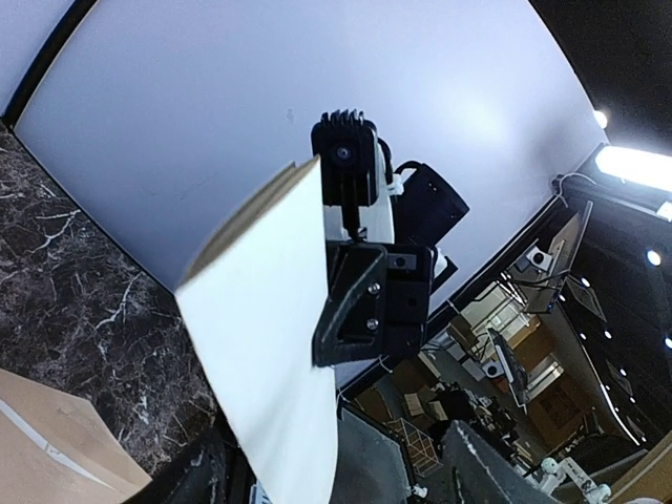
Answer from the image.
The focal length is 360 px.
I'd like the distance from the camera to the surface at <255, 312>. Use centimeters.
9 cm.
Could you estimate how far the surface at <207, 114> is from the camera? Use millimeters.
609 mm.
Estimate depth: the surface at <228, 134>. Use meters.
0.62 m.
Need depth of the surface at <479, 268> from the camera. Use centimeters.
73 cm.
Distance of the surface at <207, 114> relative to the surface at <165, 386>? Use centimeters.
47 cm.
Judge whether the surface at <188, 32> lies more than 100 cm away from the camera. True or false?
False.
